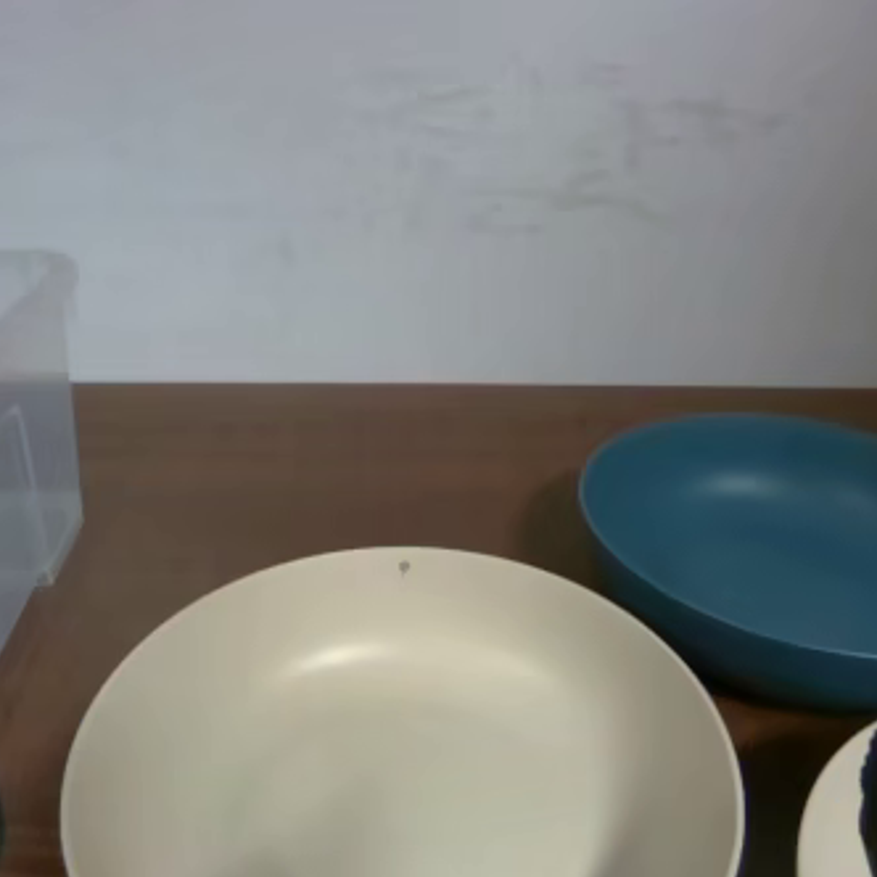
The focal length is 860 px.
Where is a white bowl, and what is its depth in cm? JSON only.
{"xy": [402, 764], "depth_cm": 31.7}
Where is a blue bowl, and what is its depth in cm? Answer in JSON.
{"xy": [849, 579], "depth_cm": 42.1}
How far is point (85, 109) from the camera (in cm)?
53.5
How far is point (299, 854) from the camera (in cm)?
28.4
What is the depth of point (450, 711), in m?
0.341
